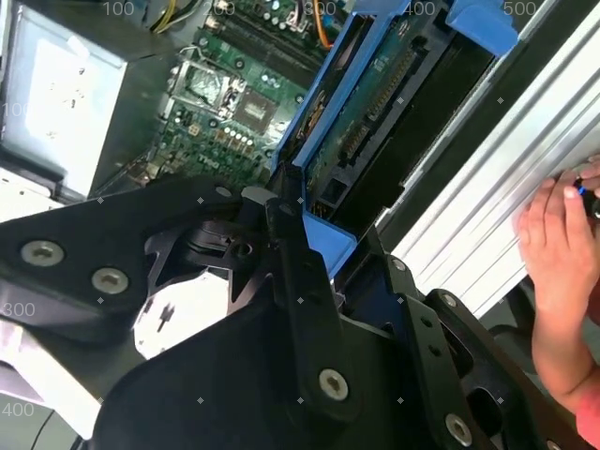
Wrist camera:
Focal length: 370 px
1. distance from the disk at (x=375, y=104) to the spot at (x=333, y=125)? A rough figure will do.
3 cm
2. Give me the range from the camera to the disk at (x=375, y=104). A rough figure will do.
12 cm
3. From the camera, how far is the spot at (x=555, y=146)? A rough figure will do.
45 cm
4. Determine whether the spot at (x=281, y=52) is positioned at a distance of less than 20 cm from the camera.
no
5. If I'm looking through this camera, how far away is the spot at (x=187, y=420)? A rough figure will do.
6 cm
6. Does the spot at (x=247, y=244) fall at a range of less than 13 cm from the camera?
yes
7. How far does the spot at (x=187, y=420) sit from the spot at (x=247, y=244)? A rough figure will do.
6 cm
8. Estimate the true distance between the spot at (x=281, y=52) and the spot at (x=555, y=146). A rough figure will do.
35 cm
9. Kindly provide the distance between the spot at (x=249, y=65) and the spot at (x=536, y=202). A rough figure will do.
39 cm
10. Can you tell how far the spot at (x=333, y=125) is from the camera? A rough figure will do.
14 cm
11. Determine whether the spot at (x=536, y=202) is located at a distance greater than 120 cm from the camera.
no
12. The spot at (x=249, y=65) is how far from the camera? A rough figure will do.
40 cm
